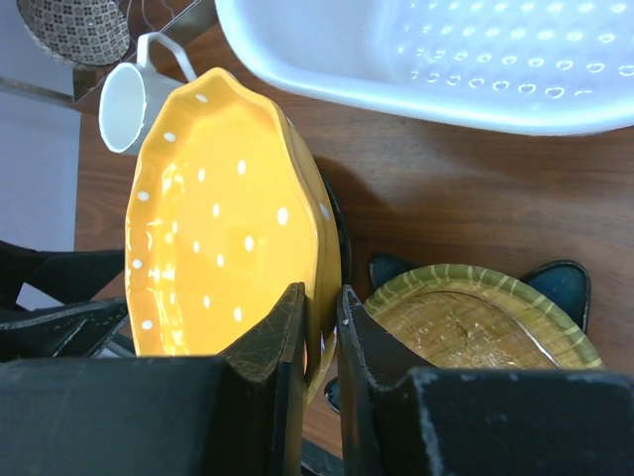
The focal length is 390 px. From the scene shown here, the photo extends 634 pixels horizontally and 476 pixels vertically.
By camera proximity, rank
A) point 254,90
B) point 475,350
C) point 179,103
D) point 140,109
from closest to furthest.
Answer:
point 179,103
point 475,350
point 140,109
point 254,90

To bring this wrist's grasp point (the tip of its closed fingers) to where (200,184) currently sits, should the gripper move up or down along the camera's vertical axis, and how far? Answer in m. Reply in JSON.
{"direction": "up", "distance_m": 0.052}

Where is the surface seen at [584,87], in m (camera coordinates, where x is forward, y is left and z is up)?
(0.251, -0.170, 0.102)

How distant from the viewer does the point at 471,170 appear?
0.30 m

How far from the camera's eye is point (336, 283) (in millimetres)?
138

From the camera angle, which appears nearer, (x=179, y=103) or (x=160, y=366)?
(x=160, y=366)

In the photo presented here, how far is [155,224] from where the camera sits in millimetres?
254

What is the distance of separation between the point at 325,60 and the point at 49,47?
371 millimetres

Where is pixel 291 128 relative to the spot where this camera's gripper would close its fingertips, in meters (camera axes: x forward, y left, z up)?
(0.002, 0.012, 0.063)

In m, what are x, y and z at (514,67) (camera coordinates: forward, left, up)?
(0.274, -0.135, 0.125)

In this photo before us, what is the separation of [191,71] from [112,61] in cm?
15.0

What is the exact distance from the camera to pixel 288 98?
39.5cm

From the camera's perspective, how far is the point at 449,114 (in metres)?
0.16

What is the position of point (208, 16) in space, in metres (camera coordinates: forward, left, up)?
(0.433, 0.131, 0.256)

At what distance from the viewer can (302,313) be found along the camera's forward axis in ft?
0.36

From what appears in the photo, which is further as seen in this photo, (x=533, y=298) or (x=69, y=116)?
(x=69, y=116)

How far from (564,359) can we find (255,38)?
26.1 centimetres

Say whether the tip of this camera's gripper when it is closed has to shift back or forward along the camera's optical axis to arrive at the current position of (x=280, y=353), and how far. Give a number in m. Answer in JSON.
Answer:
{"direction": "back", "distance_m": 0.067}

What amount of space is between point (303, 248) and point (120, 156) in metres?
0.53

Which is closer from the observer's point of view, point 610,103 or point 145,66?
point 610,103

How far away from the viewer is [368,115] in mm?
345

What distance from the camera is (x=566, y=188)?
262mm

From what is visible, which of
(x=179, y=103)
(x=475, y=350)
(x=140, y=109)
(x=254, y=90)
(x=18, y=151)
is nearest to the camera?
(x=179, y=103)

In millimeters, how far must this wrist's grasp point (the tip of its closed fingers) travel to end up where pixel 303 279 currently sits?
14

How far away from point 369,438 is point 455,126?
11.38 inches

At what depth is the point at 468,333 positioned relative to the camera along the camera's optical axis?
0.26 metres

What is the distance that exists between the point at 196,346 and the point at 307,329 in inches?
4.79
